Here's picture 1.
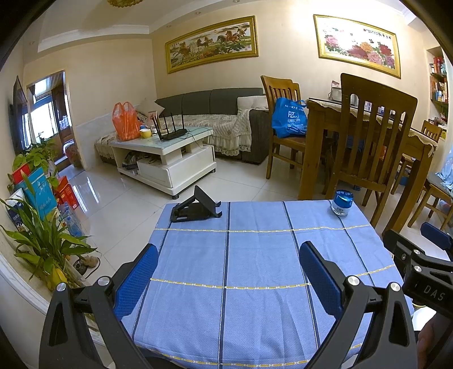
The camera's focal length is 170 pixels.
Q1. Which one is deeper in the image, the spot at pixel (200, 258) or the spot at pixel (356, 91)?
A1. spot at pixel (356, 91)

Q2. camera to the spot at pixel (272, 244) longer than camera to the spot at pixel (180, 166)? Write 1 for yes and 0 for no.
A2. 0

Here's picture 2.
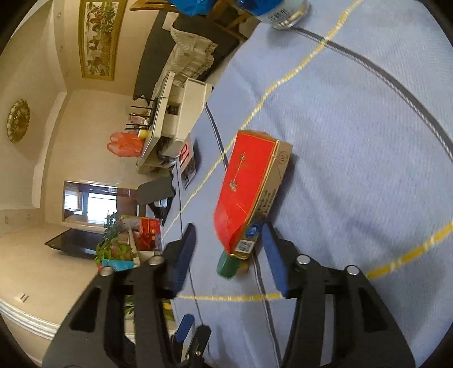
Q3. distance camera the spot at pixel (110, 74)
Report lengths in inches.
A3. 85.1

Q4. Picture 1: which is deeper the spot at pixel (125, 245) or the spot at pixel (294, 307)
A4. spot at pixel (125, 245)

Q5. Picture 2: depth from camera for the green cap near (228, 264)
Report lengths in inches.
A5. 5.6

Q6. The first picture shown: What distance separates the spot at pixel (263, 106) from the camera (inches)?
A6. 71.9

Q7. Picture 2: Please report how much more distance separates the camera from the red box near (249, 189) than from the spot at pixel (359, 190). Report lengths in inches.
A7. 1.9

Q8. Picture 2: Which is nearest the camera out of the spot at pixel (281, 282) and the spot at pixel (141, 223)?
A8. spot at pixel (281, 282)

